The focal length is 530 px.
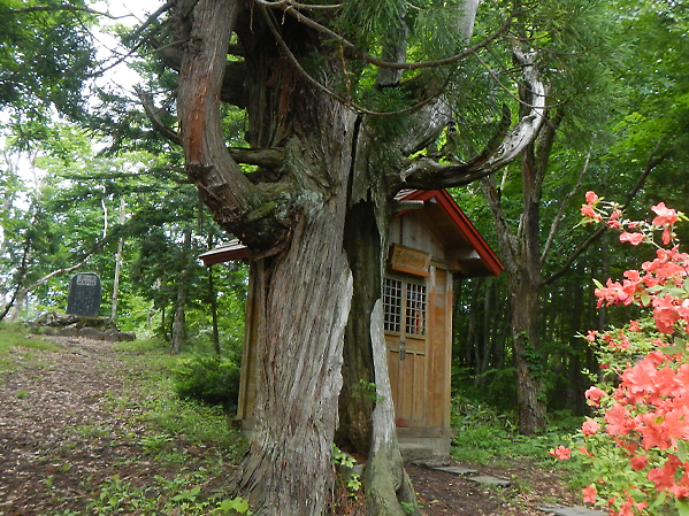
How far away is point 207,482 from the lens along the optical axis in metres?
4.80

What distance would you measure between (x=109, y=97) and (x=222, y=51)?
2.35 m

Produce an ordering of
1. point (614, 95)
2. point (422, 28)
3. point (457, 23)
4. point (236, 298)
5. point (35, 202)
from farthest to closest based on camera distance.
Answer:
point (35, 202) > point (236, 298) > point (614, 95) > point (457, 23) > point (422, 28)

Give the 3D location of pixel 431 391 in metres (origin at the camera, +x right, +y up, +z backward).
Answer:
(1.35, -2.06, -8.18)

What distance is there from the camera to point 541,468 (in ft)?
25.2

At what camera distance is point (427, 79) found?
531cm

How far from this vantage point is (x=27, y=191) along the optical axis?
22.3m

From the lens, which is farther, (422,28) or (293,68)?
(293,68)

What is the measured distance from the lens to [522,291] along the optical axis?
10864mm

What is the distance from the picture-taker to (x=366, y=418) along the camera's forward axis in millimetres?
4922

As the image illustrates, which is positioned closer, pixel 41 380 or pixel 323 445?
pixel 323 445

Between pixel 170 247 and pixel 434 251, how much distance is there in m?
7.29

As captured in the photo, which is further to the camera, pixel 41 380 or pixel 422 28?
pixel 41 380

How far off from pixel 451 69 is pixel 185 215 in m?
9.90

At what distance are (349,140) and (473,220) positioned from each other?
11945 mm

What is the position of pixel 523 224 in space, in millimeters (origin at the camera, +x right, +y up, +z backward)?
(3825, 710, -11251)

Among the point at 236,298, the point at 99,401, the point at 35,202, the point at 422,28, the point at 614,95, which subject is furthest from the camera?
the point at 35,202

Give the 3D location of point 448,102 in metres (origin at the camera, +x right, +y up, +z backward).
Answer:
(0.98, 1.47, -5.03)

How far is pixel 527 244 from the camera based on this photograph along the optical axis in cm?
1096

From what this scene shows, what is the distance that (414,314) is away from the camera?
8139 millimetres

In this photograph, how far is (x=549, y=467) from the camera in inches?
304

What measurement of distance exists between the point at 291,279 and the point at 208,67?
1.80 m

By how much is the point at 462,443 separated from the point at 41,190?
21296 millimetres
